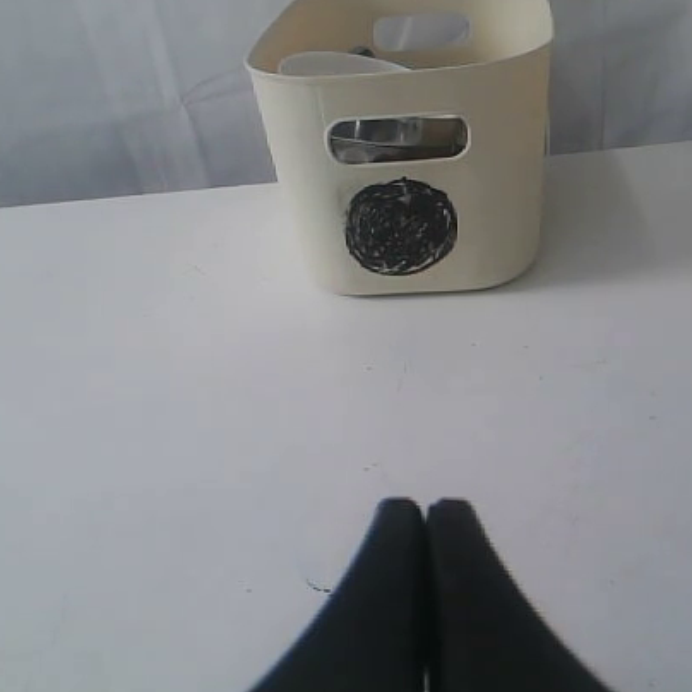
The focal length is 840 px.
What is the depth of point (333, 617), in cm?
8.5
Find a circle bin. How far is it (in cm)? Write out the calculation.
Pixel: (413, 220)
Edge pixels: (270, 147), (545, 126)
Size in the image = sqrt((545 - 270)^2 + (147 - 126)^2) = 276 px
True size: about 15.7 cm
Distance = focal length * true size / size in the image = 840 * 15.7 / 276 = 47.8 cm
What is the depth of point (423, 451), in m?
0.402
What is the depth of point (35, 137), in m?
0.768
